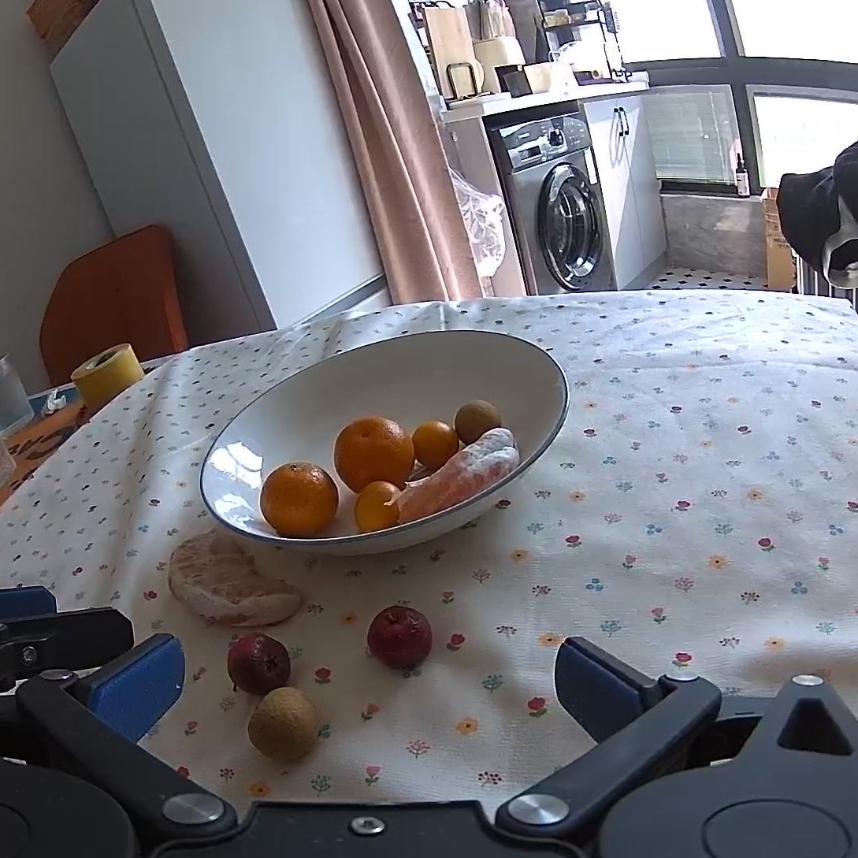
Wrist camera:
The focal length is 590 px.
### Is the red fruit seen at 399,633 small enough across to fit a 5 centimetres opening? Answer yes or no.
Yes.

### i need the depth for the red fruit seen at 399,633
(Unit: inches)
8.6

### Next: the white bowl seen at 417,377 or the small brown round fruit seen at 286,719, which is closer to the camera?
small brown round fruit

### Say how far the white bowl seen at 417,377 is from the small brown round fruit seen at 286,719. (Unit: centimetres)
24.8

